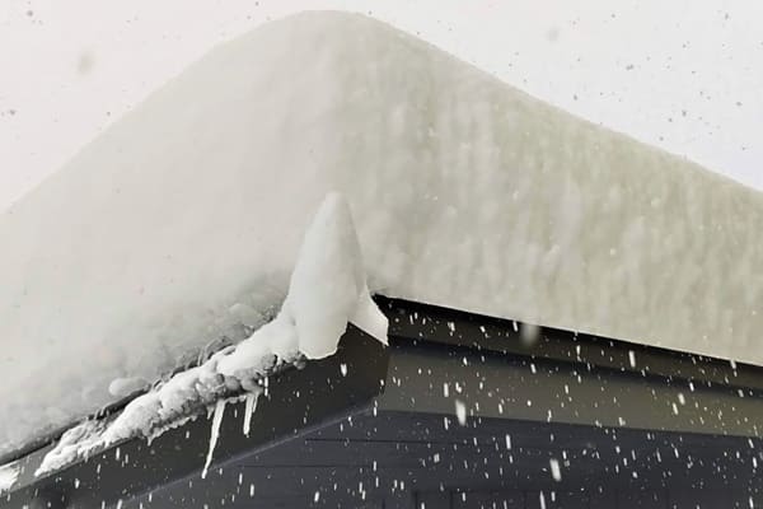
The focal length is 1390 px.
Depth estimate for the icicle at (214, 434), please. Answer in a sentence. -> It's about 2.83 meters away.
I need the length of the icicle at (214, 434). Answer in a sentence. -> It's 0.16 meters long.
